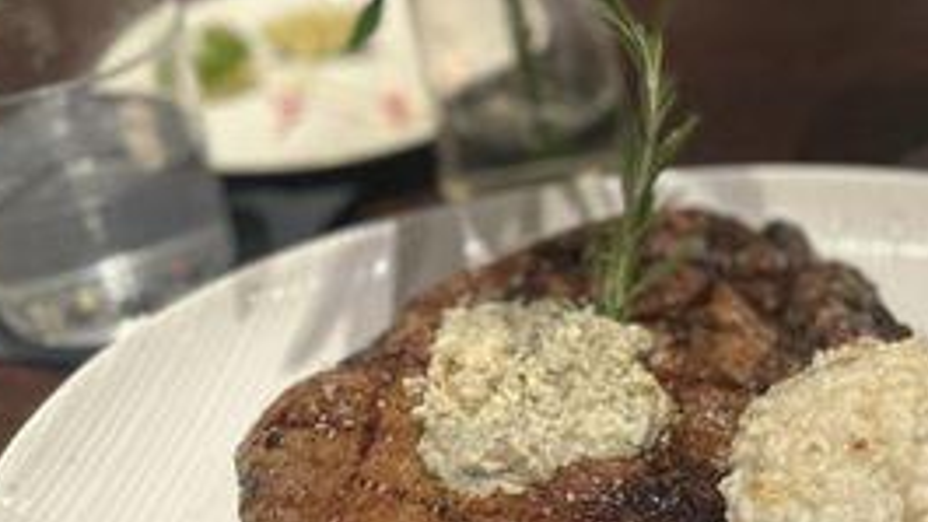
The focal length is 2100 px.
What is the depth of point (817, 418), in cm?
52.1
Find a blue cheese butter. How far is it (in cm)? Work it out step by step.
Pixel: (534, 394)
Opposite edges: (414, 411), (653, 376)
Size in pixels = √((653 - 414)² + (411 - 376)²) = 242 px
Actual size ≈ 6.1 cm
Depth = focal length · actual size / size in pixels = 2100 · 6.1 / 242 = 52.9 cm
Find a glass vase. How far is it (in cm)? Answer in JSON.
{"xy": [513, 47], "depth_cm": 66.4}
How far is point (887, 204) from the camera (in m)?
0.635
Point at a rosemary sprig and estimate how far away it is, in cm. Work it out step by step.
Pixel: (639, 155)
Opposite edges: (625, 317), (646, 26)
Size in pixels = √((646 - 625)² + (317 - 26)²) = 292 px
Actual size ≈ 7.8 cm
Depth = focal length · actual size / size in pixels = 2100 · 7.8 / 292 = 56.1 cm
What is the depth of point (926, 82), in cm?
76.7
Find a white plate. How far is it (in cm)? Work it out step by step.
Pixel: (313, 89)
Opposite edges: (187, 22), (432, 127)
Size in pixels = √((432 - 187)² + (127 - 22)²) = 267 px
Actual size ≈ 9.2 cm
Depth = focal length · actual size / size in pixels = 2100 · 9.2 / 267 = 72.4 cm
